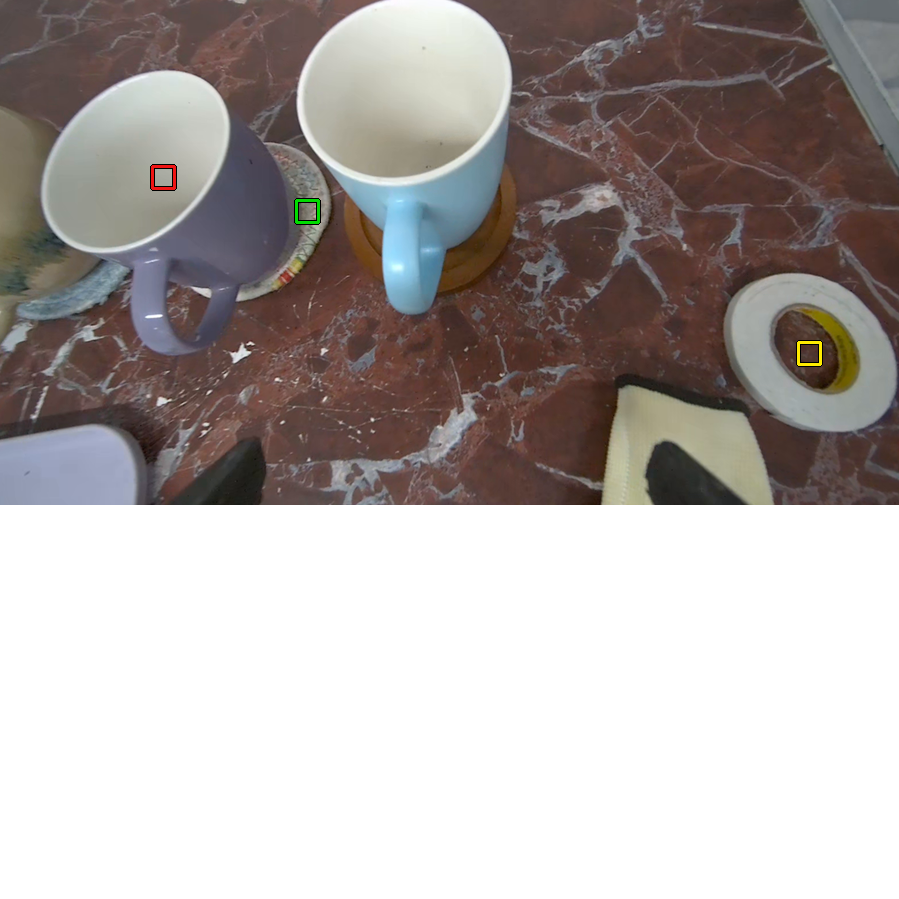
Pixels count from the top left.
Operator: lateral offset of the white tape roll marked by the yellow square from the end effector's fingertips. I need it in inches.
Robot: Right: 7.5 inches.
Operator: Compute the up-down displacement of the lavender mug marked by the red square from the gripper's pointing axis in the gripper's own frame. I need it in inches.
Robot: Up: 0.6 inches.
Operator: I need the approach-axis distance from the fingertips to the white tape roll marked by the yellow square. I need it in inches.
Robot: About 3.7 inches.
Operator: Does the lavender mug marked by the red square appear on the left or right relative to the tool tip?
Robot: Left.
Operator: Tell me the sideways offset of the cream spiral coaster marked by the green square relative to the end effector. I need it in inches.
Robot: Left: 3.6 inches.
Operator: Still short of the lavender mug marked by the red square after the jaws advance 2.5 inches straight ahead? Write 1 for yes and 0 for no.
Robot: 1
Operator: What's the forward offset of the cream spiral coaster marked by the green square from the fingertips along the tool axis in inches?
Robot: About 6.9 inches.
